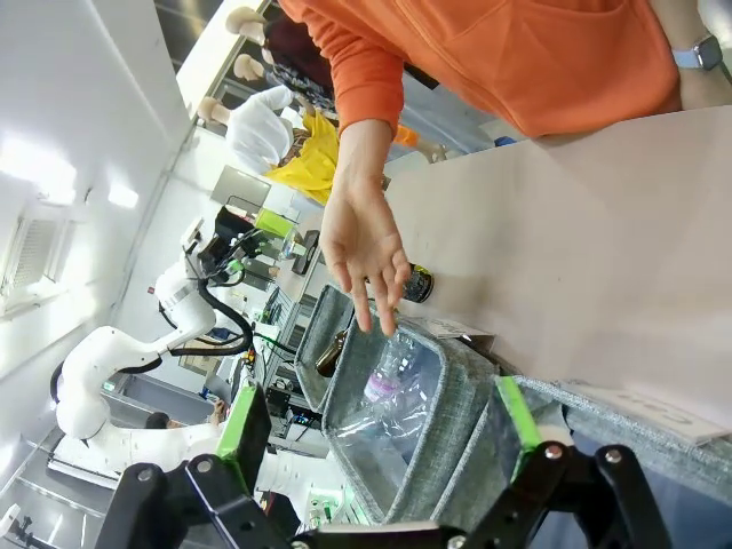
**Question:** For this image, determine the depth of pixel (504, 191). Use feet. No need to be exact.
**Answer:** 2

**Question:** How far do you reckon pixel (504, 191) is from pixel (54, 53) in feet? No need to be exact.
**Answer:** 8

**Question:** Range to pixel (54, 53) in feet? No need to be exact.
**Answer:** 5

